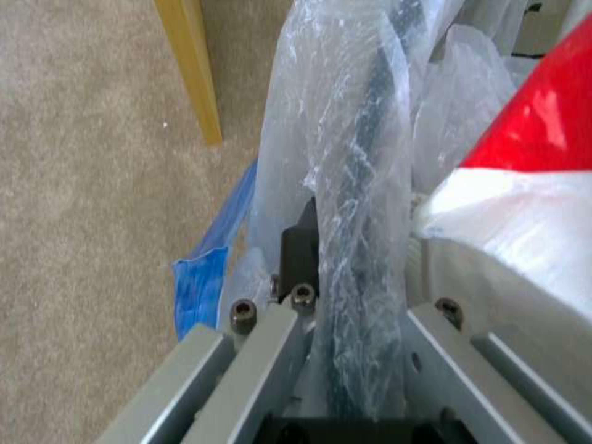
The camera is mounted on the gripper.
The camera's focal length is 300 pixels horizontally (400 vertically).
what is distance of the spot at (x=36, y=18) to the camera
In inches, please. Roughly is fine. Return JSON.
=> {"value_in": 20}
Distance from camera to the spot at (x=33, y=136): does it exceed 8 inches? Return JSON.
=> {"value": true}
From the camera, how far is the spot at (x=182, y=100) (inches)? Roughly is fine. Return JSON.
=> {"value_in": 18}
If I'm looking through this camera, how far away is the spot at (x=148, y=24) (inches)? Roughly is fine. Return JSON.
=> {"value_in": 20}
Does the spot at (x=21, y=73) fall at a range of less than 40 inches from the camera? Return JSON.
=> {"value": true}
Along the viewing direction, how far away is the spot at (x=181, y=189) (inches)? Roughly is fine. Return JSON.
=> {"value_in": 17}
Report the depth value at the spot at (x=263, y=44). In inches, please. Roughly is fine. Return JSON.
=> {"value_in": 19}
